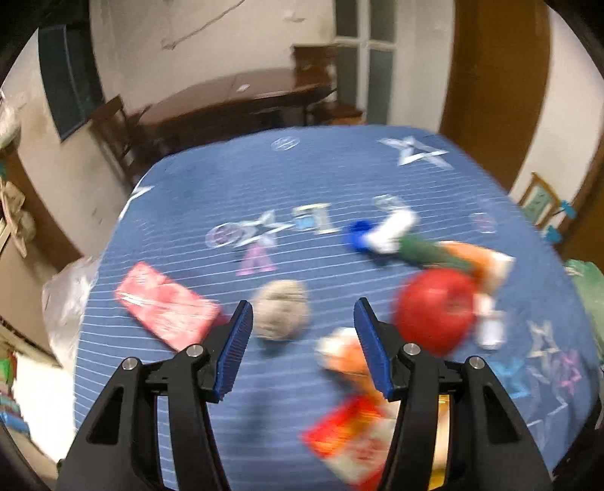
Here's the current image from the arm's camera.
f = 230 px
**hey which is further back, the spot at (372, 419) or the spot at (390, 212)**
The spot at (390, 212)

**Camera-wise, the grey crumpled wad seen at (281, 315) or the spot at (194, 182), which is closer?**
The grey crumpled wad seen at (281, 315)

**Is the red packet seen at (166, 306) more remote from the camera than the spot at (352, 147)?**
No

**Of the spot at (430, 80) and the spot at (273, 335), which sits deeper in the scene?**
The spot at (430, 80)

